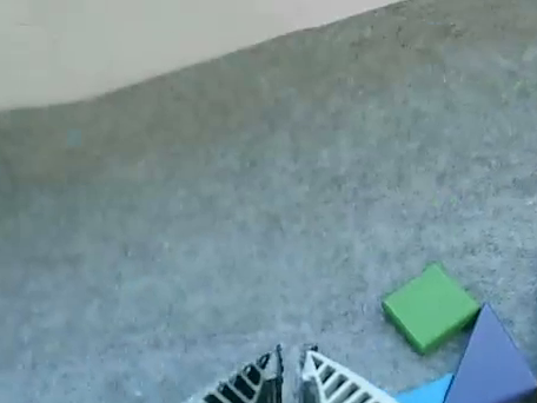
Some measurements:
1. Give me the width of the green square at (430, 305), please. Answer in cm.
3.6
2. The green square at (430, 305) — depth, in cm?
25.3
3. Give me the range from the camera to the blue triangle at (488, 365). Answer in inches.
9.1
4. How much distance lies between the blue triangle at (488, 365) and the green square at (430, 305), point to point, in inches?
1.5
